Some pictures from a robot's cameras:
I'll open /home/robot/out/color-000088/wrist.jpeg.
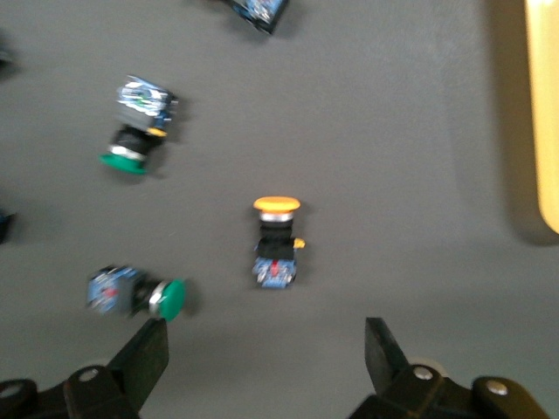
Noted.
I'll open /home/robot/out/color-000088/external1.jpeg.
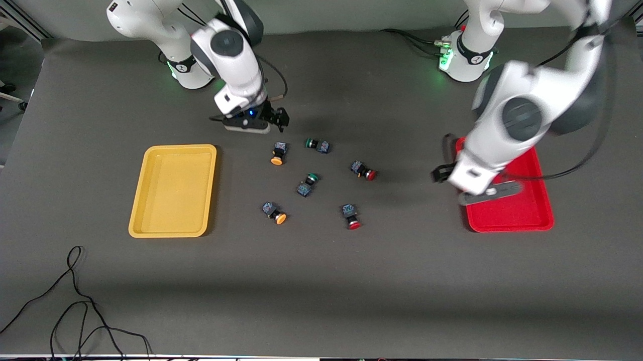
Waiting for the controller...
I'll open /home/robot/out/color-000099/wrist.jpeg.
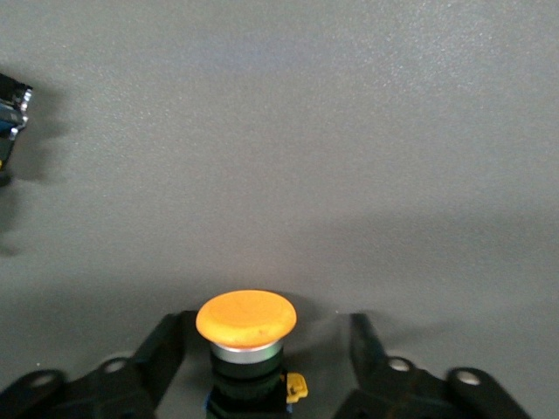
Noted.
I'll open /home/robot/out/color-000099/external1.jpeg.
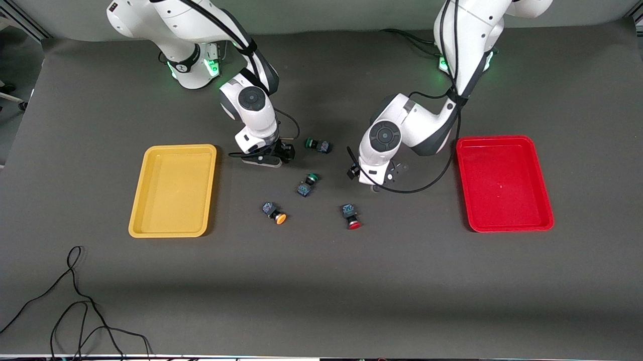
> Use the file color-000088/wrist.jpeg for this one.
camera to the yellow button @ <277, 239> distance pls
Approx. 29.3 cm
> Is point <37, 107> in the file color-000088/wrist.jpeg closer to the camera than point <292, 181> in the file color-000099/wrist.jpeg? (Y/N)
N
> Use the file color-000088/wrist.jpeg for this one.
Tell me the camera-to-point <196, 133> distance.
Approx. 30.7 cm
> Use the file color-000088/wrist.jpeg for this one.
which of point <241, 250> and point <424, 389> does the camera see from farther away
Point <241, 250>
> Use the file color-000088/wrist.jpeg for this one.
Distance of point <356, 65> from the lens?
Approx. 29.3 cm
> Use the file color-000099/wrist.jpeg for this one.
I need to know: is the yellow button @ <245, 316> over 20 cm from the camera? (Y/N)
N
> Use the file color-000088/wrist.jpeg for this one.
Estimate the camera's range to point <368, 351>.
Approx. 14.3 cm
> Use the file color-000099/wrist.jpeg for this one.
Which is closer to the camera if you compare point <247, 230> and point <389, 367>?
Point <389, 367>
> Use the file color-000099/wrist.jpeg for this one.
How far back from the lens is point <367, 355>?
Approx. 11.9 cm
